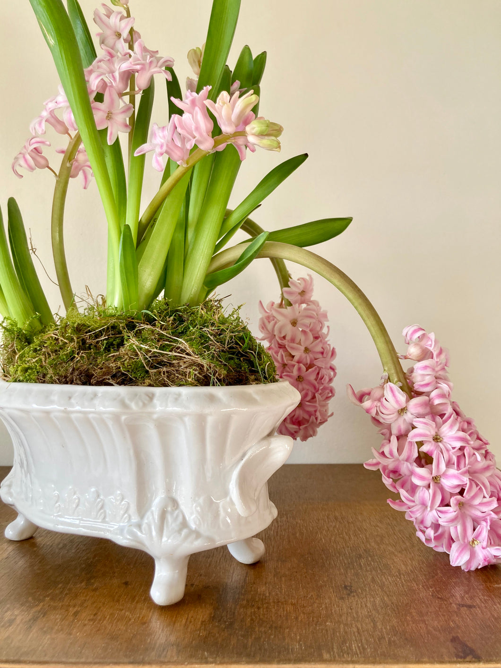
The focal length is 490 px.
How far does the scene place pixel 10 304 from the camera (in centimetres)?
54

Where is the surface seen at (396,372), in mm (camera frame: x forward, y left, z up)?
(514, -151, -40)

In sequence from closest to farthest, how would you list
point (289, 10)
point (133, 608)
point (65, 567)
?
point (133, 608)
point (65, 567)
point (289, 10)

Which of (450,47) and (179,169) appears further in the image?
(450,47)

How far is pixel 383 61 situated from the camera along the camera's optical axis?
3.23 ft

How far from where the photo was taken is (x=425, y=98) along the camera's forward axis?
991 millimetres

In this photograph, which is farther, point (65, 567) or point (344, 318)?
point (344, 318)

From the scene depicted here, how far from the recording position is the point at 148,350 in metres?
0.45

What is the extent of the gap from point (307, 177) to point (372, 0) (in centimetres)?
37

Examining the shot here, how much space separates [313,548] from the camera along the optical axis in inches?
23.0

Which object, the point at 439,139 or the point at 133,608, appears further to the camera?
the point at 439,139

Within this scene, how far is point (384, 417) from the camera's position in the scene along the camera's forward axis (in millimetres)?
499

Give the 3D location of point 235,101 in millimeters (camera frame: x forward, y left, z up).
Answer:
(413, 13, 194)

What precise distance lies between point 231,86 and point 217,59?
0.10 ft

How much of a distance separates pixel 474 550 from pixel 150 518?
1.06 feet

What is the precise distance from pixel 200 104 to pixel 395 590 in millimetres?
480

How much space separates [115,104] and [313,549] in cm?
54

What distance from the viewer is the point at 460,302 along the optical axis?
1.01m

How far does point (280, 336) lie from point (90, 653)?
41cm

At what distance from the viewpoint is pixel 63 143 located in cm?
99

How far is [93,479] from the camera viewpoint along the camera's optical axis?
0.46 meters

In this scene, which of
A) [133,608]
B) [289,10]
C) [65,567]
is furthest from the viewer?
[289,10]

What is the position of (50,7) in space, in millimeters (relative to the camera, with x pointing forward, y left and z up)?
(443, 179, 293)
